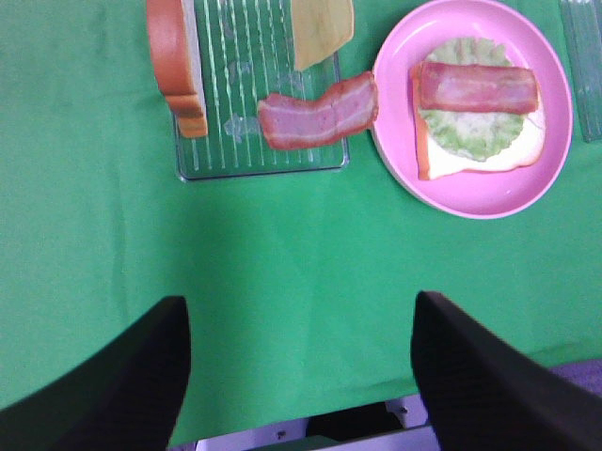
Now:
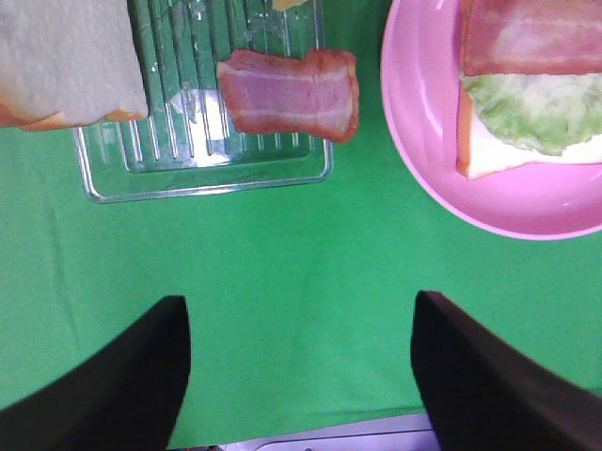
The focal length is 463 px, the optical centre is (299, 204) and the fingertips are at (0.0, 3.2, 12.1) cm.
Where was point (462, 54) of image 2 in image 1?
[418, 98]
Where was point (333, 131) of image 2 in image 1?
[355, 126]
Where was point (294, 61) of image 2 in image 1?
[309, 102]
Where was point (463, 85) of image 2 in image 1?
[420, 116]
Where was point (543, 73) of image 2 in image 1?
[465, 111]
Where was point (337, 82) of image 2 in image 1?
[357, 95]
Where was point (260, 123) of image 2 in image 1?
[287, 142]
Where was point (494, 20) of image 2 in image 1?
[435, 77]
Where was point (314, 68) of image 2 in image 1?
[334, 95]
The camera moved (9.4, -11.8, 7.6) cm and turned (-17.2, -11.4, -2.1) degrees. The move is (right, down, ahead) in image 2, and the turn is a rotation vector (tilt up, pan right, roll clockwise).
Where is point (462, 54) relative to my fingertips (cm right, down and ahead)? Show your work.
In image 1: (418, 98)
Lens distortion: small
With the camera's turn undone = (418, 98) rotated by (17.2, 11.4, 2.1) degrees = (555, -74)
Shift in y = -74 − 54 = -128 px
Pixels from centre = -74 − 204 = -278 px
Depth = (focal length × move down − pixels from centre × move ahead) / shift = (463 × (-11.8) − (-278) × 7.6) / (-128) = (-5463.4 − (-2112.8)) / (-128) = -3350.6 / (-128) = 26.2 cm
Right of the camera ≈ 9.1 cm
Down from the camera ≈ -8.4 cm
Offset = (right, down, depth) − fingertips = (9.1, -8.4, 26.2) − (0.0, 3.2, 12.1) = (9.1, -11.6, 14.1) cm
If I closed now, would that point be between the fingertips? no
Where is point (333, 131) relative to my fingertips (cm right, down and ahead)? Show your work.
In image 1: (355, 126)
Lens distortion: small
With the camera's turn undone = (355, 126) rotated by (17.2, 11.4, 2.1) degrees = (471, -34)
Shift in y = -34 − 131 = -165 px
Pixels from centre = -34 − 204 = -238 px
Depth = (focal length × move down − pixels from centre × move ahead) / shift = (463 × (-11.8) − (-238) × 7.6) / (-165) = (-5463.4 − (-1808.8)) / (-165) = -3654.6 / (-165) = 22.1 cm
Right of the camera = (x − centre x) × depth / focal length = (333 − 299) × 22.1 / 463 = 1.6 cm
Down from the camera = (y − centre y) × depth / focal length = (131 − 204) × 22.1 / 463 = -3.5 cm
Offset = (right, down, depth) − fingertips = (1.6, -3.5, 22.1) − (0.0, 3.2, 12.1) = (1.6, -6.7, 10.0) cm
If I closed now, would that point be between the fingertips? no
